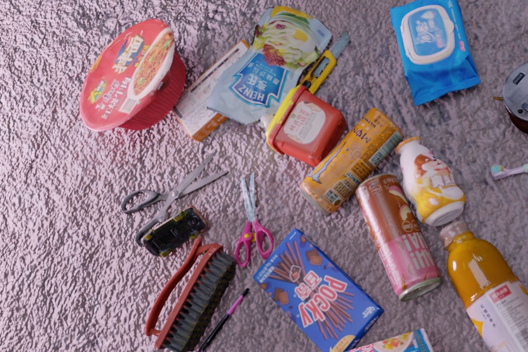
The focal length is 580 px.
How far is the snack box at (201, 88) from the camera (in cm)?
87.2
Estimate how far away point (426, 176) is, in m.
0.68
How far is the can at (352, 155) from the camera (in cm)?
75.1
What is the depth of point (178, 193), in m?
0.84
